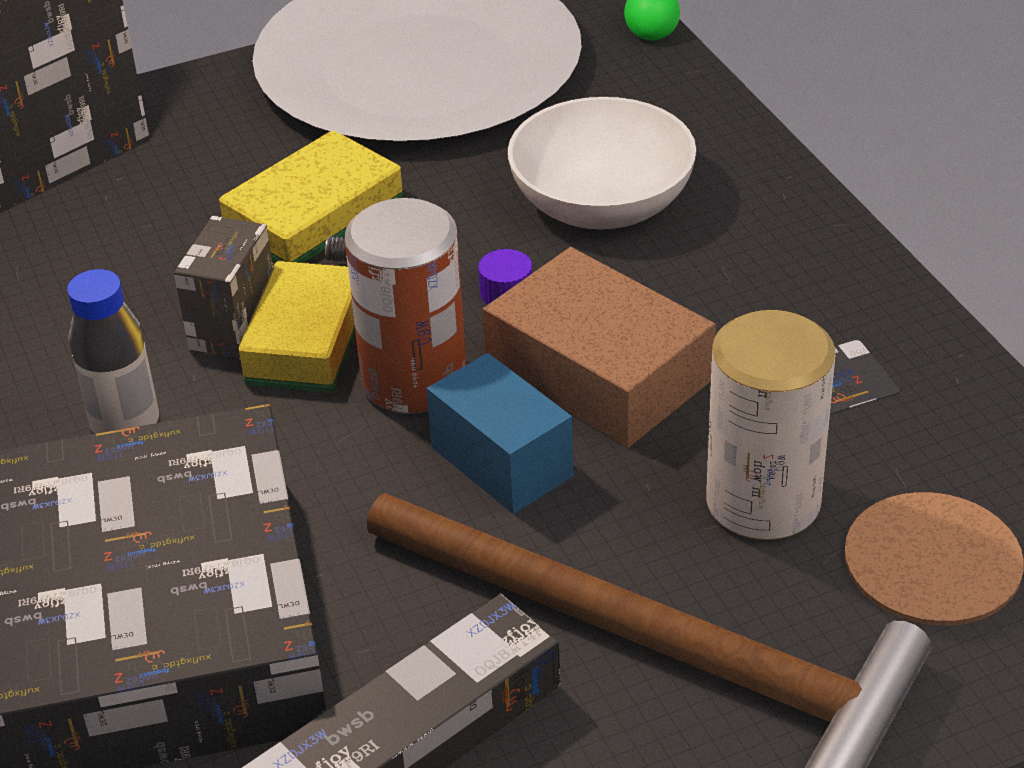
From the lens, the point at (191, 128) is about 145 cm away.
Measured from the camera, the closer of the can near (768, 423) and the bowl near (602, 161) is the can.
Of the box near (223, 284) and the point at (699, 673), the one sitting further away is the box near (223, 284).
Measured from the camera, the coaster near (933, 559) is 109 cm away.
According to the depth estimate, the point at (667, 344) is 117 cm from the camera.
